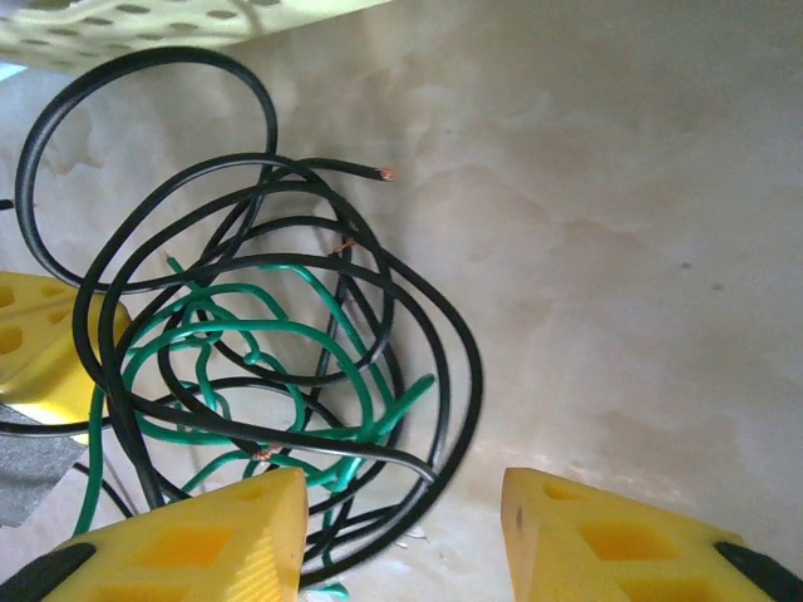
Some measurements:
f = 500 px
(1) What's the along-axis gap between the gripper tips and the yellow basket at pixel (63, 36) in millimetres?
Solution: roughly 90 millimeters
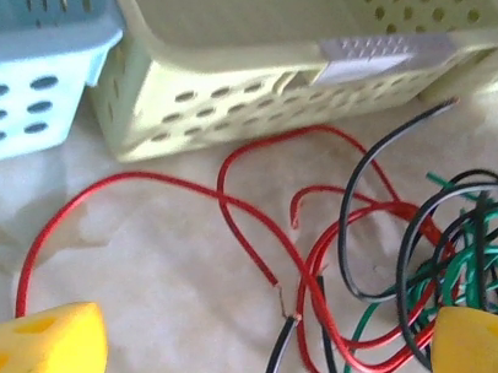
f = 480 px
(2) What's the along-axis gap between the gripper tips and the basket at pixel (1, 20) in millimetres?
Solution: roughly 149 millimeters
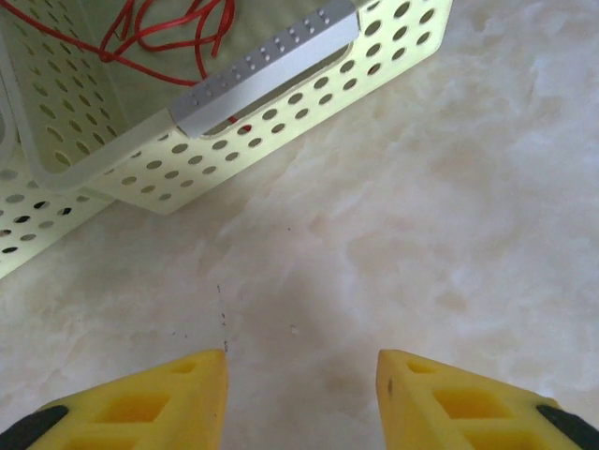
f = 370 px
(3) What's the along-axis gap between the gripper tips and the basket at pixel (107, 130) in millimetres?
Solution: roughly 153 millimeters
